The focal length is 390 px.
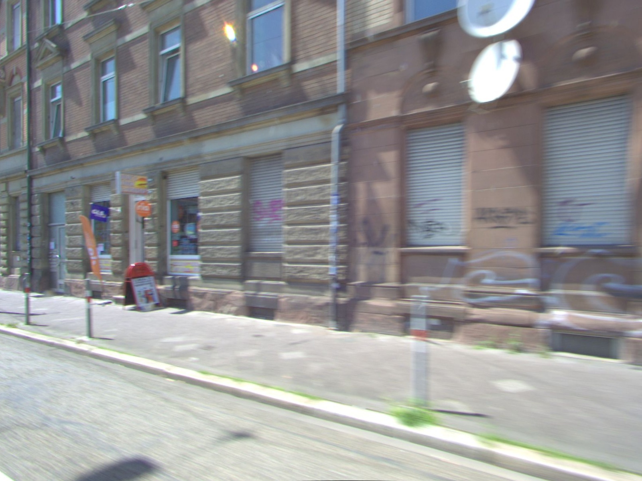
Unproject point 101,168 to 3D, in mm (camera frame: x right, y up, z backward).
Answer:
(-6391, 2033, -11983)

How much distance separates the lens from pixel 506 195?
5.55 meters

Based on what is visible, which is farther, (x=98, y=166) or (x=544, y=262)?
(x=98, y=166)

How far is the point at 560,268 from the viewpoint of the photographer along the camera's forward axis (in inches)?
204

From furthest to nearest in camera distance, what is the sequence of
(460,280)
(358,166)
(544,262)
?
(358,166) → (460,280) → (544,262)

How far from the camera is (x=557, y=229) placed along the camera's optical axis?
541 centimetres

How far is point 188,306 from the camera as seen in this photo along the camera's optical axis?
31.2ft

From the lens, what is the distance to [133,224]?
1144 centimetres

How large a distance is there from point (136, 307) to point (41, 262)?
20.9 ft

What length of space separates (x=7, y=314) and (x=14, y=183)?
8.17 m

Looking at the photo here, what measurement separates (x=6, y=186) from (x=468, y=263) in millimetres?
17459

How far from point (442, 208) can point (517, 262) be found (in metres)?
1.47

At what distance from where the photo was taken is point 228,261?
8.84 metres

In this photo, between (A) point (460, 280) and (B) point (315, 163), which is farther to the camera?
(B) point (315, 163)

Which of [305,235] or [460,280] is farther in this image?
[305,235]

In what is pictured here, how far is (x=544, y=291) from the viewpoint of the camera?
5280 millimetres

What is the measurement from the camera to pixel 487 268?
5675 mm

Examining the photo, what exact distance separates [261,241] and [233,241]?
24.8 inches

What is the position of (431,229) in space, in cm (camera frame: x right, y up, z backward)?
(185, 17, -644)

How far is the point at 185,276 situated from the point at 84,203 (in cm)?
510

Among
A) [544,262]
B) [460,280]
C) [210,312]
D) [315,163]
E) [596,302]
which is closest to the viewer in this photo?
[596,302]

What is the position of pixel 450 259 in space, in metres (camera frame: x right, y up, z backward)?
(2.03, -0.28, -6.07)

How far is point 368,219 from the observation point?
6866 mm
